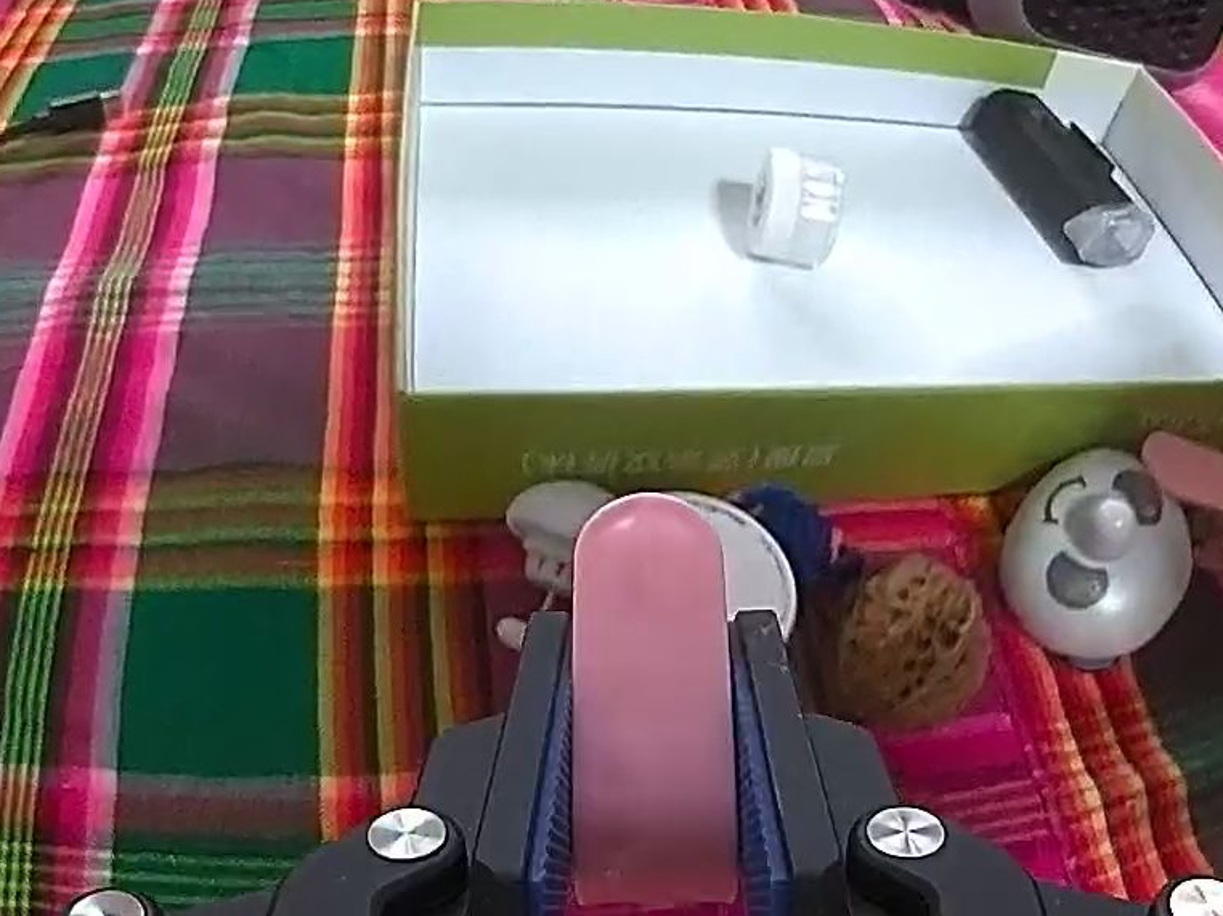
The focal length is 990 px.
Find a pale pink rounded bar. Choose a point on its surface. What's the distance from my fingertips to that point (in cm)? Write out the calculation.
Where the fingertips would meet: pixel (646, 646), depth ≈ 13.1 cm
Pale pink rounded bar: pixel (649, 711), depth ≈ 10.4 cm
Ahead = object depth - fingertip depth = 10.4 - 13.1 = -2.7 cm
Right of the fingertips ≈ 0.0 cm
Down from the fingertips ≈ 0.0 cm
Straight-line distance = √(ahead² + right² + down²) = √((-2.7)² + 0.0² + 0.0²) = 2.7 cm
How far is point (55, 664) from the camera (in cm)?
15.1
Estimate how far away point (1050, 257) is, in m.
0.269
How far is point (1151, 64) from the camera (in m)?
0.344
